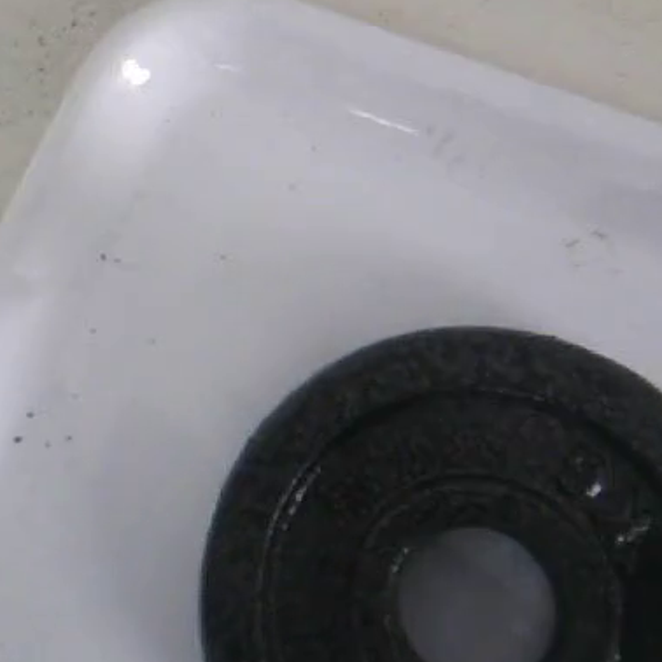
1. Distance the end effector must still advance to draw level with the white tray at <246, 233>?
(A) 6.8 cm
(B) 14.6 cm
A
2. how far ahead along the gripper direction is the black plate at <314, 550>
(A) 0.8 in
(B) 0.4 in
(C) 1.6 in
A
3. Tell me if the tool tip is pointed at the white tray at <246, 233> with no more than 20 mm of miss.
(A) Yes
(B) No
B
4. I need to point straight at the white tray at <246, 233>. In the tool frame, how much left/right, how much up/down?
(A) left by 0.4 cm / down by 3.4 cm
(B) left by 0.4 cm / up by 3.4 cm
B
